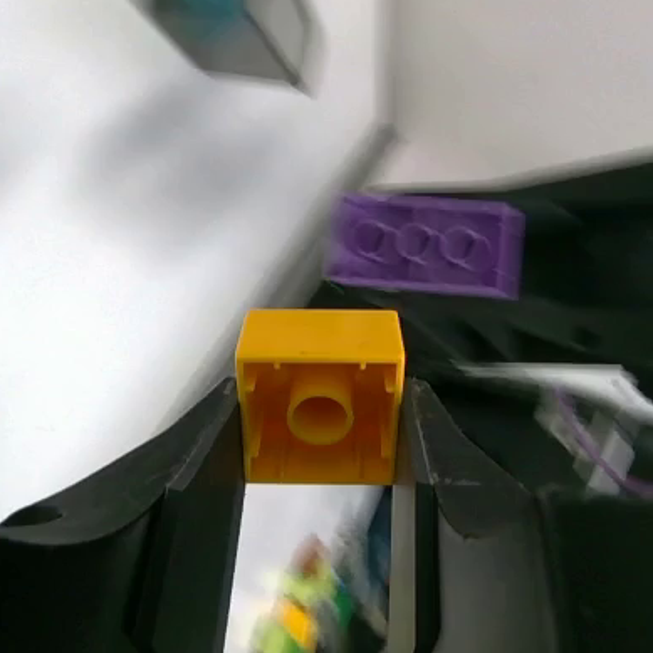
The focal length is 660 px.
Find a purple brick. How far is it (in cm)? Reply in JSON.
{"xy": [440, 245], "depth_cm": 23.7}
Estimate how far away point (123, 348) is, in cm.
36.0
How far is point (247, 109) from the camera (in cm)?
43.6
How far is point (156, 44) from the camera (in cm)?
33.2
